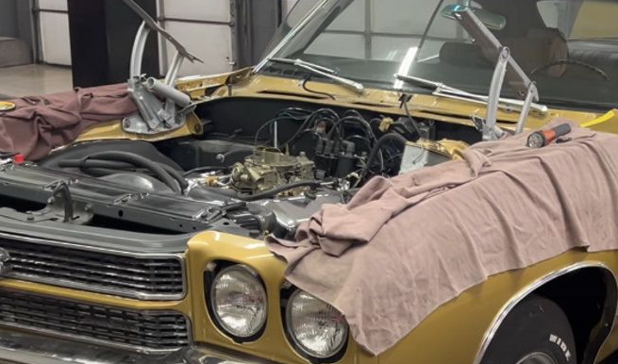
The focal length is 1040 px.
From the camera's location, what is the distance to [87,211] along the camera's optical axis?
8.93 ft

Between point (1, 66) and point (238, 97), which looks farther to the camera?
point (1, 66)

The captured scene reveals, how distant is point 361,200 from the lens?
2.51m

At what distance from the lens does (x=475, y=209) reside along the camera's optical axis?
8.17 feet

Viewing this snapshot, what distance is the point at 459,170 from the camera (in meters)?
2.68

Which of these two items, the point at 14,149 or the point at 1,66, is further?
the point at 1,66

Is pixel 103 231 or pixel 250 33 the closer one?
pixel 103 231

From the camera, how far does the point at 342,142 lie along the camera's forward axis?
11.2 ft

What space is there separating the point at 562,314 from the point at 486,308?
0.50 metres

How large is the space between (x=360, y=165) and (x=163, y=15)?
9.43 metres

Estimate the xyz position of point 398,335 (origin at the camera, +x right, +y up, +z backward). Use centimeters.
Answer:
(19, -33, -219)

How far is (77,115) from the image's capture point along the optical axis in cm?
369

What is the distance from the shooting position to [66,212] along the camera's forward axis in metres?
2.68

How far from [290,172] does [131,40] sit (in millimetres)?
3609

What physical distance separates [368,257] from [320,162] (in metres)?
1.24

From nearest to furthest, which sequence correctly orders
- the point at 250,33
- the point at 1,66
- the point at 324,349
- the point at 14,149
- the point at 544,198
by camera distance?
the point at 324,349 < the point at 544,198 < the point at 14,149 < the point at 250,33 < the point at 1,66

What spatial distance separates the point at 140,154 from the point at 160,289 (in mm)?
1256

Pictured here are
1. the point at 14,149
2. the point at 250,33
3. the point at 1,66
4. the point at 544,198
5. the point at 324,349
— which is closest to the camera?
the point at 324,349

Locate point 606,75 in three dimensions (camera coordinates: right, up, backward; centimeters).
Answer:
(100, 36, -350)

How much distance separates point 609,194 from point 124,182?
55.6 inches

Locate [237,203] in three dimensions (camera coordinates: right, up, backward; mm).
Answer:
(-184, -55, -2659)

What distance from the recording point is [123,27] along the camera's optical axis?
254 inches

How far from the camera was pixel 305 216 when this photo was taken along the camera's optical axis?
8.88ft
